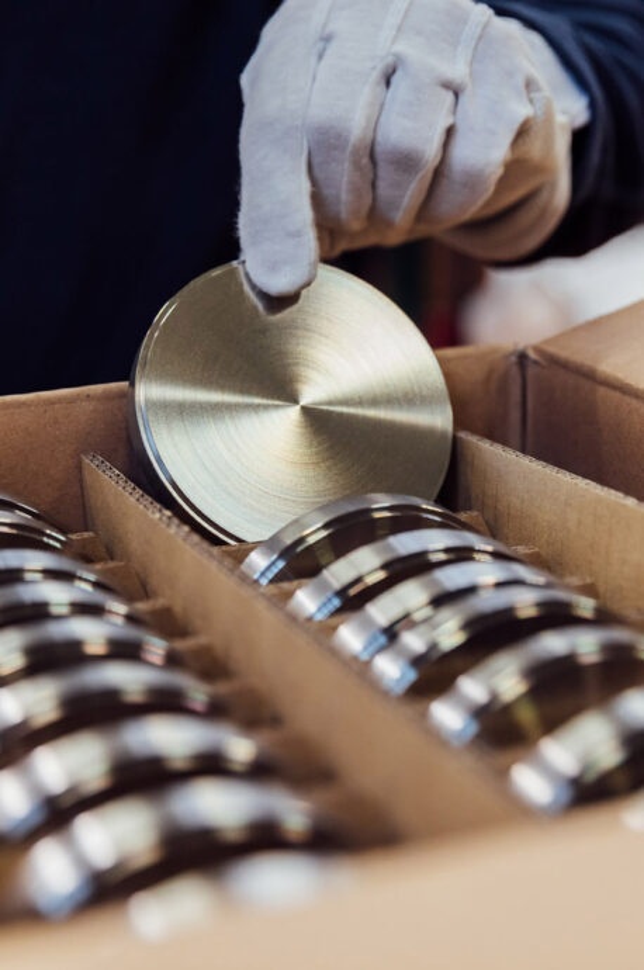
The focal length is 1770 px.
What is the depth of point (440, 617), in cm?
43.5
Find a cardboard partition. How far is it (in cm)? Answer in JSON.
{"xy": [298, 669], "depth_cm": 41.8}
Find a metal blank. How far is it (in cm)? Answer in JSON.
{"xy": [286, 404], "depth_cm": 57.1}
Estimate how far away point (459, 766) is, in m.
0.37
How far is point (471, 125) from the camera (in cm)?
57.8
